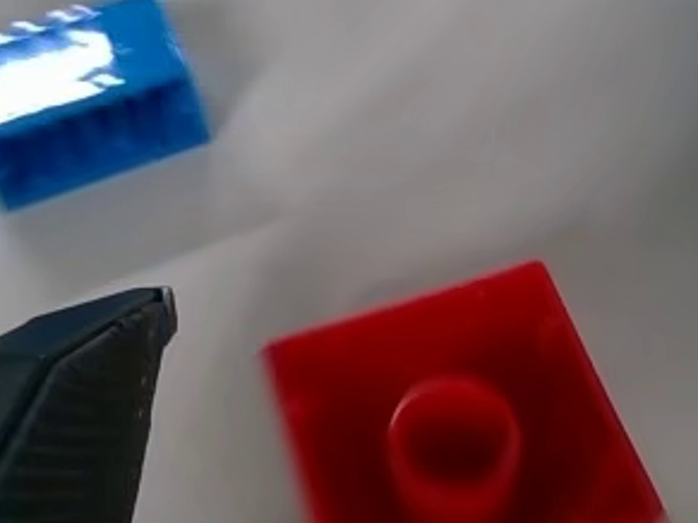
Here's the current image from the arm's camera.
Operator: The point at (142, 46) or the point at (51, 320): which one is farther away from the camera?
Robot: The point at (142, 46) is more distant.
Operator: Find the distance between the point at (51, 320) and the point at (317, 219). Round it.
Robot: I get 0.06 m.
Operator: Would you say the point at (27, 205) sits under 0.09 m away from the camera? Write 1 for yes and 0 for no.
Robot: 0
